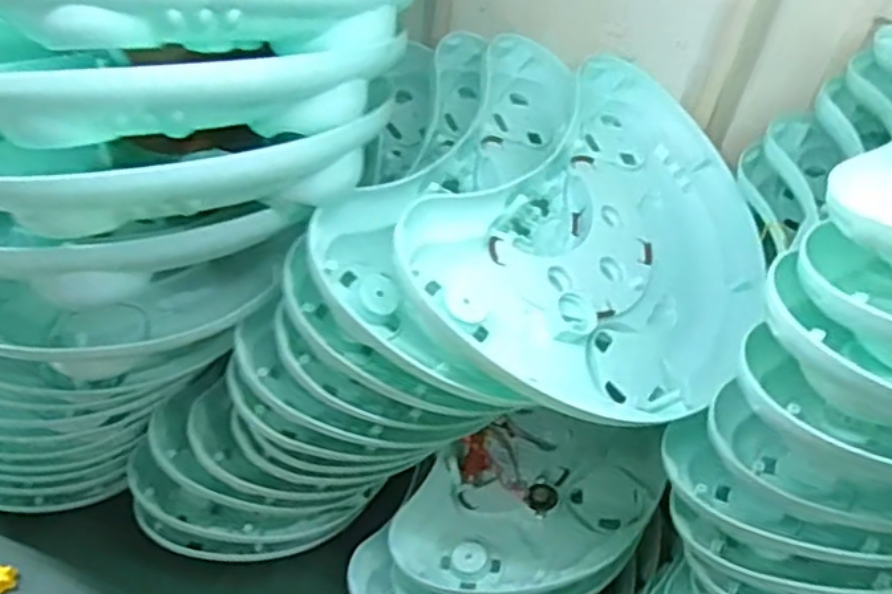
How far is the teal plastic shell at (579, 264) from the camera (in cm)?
54.9
